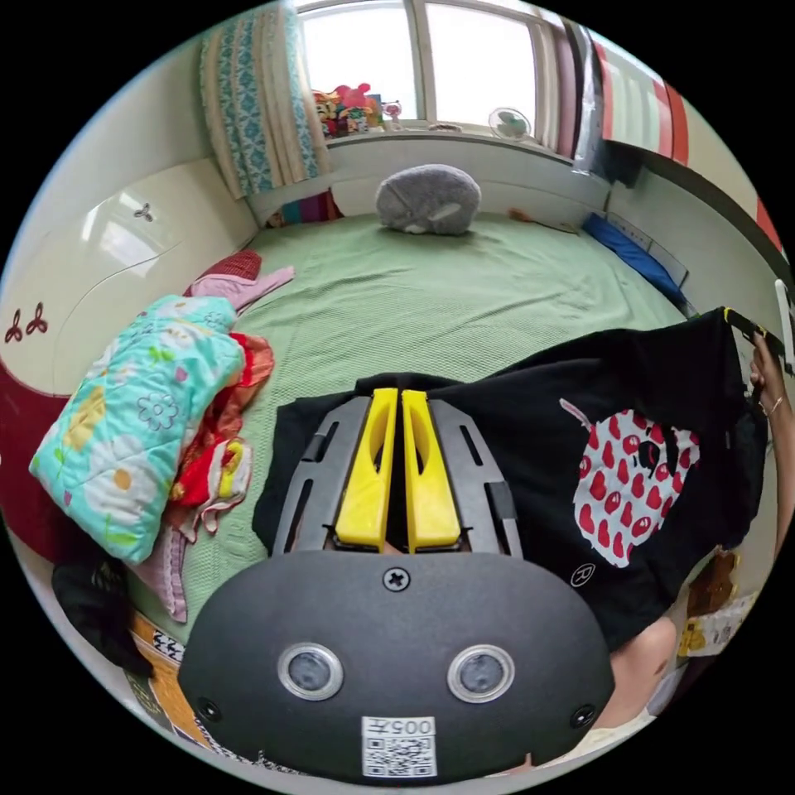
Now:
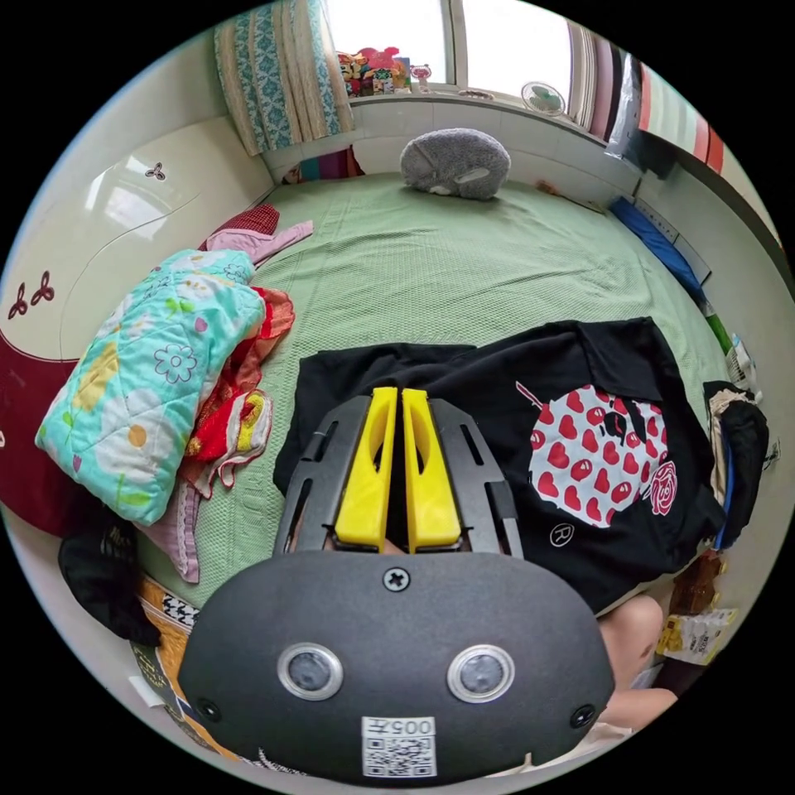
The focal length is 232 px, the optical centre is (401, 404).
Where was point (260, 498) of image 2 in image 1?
[242, 545]
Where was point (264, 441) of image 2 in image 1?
[244, 489]
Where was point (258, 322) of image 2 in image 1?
[238, 370]
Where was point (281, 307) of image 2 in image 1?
[261, 354]
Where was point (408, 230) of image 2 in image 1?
[384, 271]
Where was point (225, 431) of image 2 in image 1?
[207, 477]
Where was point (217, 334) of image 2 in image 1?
[197, 383]
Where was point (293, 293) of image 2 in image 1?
[273, 340]
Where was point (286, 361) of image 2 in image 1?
[266, 408]
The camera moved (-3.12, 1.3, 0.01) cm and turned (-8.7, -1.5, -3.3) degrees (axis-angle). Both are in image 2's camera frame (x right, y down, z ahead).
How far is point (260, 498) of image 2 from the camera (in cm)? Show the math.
In image 1: (242, 545)
Lens distortion: too large to triangulate
Depth ≈ 31.3 cm
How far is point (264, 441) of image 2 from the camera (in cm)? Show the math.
In image 1: (244, 489)
Lens distortion: too large to triangulate
Depth ≈ 33.9 cm
